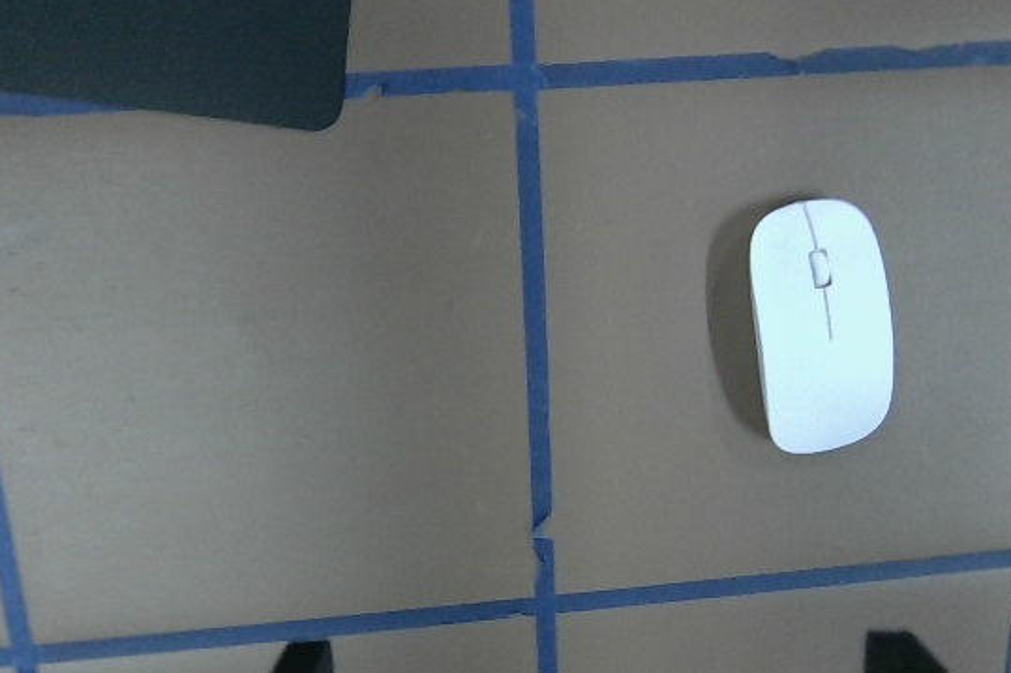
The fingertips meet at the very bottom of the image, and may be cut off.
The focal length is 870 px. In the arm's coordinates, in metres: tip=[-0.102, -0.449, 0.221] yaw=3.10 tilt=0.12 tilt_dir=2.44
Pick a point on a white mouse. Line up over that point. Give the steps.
White mouse: at (818, 282)
Going straight down, the gripper lands at: (509, 376)
Error right in the picture ~ 0.129 m
Error up in the picture ~ 0.041 m
Picture right, in the arm's axes = (cos(yaw), sin(yaw)) = (cos(3.10), sin(3.10)) = (-0.999, 0.042)
Picture up, in the arm's axes = (-sin(yaw), cos(yaw)) = (-0.042, -0.999)
Move = error right * picture right + error up * picture up = 0.129 * (-0.999, 0.042) + 0.041 * (-0.042, -0.999) = (-0.131, -0.036) m
New position = tip + move = (-0.102, -0.449) + (-0.131, -0.036) = (-0.233, -0.485) m
Length of the move = sqrt((-0.131)**2 + (-0.036)**2) = 0.136 m
Lined up to begin with (within 0.02 m)? 0.136 >= 0.02, so no
